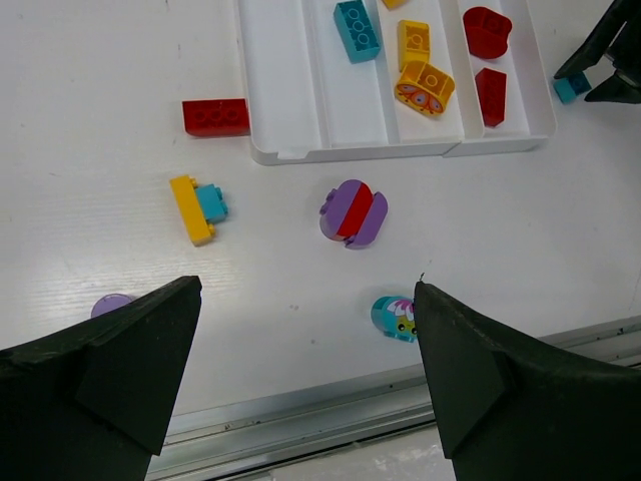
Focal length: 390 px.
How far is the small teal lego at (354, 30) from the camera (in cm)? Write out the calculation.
True size ≈ 3.9 cm
Endpoints: (340, 36), (371, 24)
Size in pixels = √((371 - 340)² + (36 - 24)²) = 33 px
Depth = focal length × true size / size in pixels = 390 × 3.9 / 33 = 46.1 cm
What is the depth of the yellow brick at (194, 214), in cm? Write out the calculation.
True size ≈ 6.6 cm
Endpoints: (179, 177), (205, 242)
Size in pixels = √((205 - 179)² + (242 - 177)²) = 70 px
Depth = focal length × true size / size in pixels = 390 × 6.6 / 70 = 36.8 cm
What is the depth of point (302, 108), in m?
0.439
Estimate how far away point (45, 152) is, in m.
0.377
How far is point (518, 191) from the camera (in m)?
0.489
